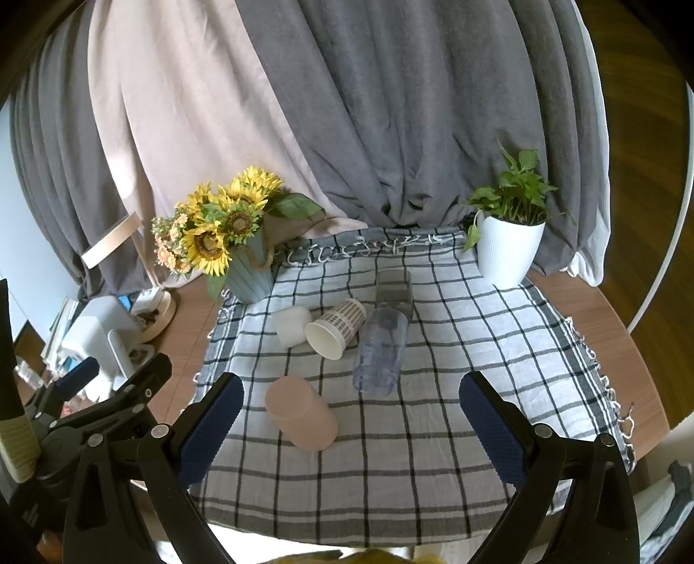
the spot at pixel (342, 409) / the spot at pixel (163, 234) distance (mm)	420
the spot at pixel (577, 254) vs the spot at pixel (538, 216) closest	spot at pixel (538, 216)
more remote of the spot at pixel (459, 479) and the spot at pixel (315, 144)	spot at pixel (315, 144)
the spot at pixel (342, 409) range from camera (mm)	360
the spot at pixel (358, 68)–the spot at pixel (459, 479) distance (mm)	658
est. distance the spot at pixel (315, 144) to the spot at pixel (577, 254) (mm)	646
